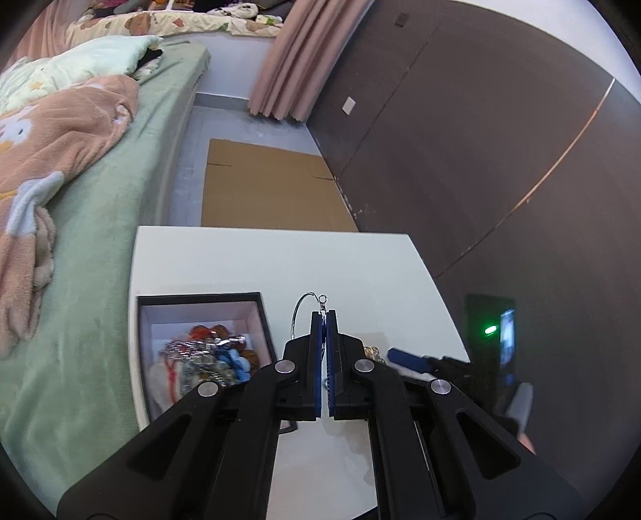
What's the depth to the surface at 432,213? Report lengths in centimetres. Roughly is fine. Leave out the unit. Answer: 79
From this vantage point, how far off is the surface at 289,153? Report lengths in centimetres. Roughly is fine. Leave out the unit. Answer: 131
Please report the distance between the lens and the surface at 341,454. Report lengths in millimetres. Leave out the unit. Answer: 186
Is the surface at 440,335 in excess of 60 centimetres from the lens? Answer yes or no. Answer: No.
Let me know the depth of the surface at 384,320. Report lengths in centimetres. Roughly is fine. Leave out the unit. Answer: 31
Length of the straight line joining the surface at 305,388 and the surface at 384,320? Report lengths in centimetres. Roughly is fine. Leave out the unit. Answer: 26
